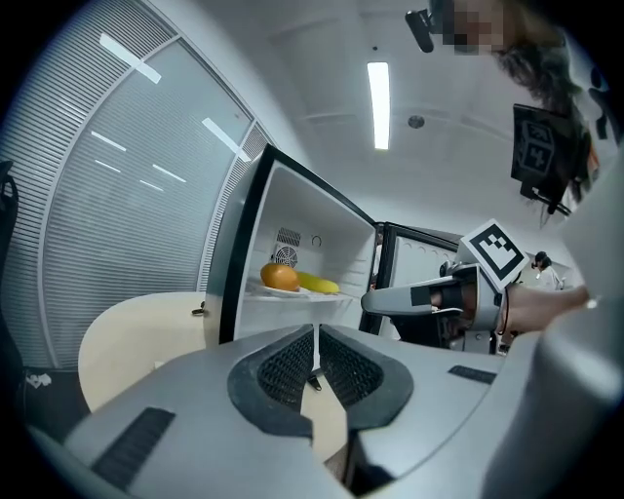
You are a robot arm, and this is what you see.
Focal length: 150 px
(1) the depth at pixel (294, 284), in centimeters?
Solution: Approx. 31.7 cm.
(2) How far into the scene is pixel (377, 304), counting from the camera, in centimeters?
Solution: Approx. 13.0 cm.
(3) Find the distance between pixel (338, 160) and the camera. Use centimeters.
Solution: Approx. 292.6 cm.
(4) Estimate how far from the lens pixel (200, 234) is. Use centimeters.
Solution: Approx. 97.1 cm.
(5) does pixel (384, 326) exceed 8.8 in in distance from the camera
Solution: Yes.
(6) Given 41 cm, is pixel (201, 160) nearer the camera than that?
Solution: No.
